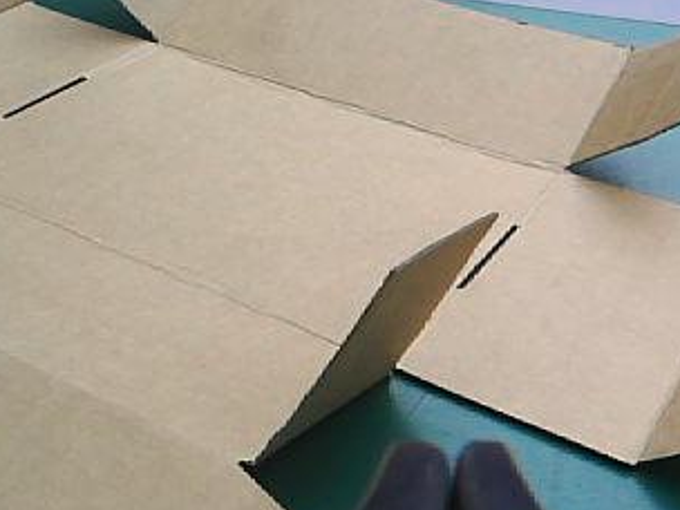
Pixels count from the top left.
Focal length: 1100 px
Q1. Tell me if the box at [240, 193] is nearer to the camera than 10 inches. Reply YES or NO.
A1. NO

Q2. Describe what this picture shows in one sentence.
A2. An unfolded brown cardboard box with slots and raised flaps lies on a green surface, with two dark gripper fingertips at the bottom edge.

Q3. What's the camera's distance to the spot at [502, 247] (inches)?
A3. Somewhere near 20.2 inches.

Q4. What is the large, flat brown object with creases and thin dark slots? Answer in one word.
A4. Box

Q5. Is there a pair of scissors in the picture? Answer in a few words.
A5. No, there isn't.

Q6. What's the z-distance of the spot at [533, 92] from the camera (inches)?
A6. The depth is 23.8 inches.

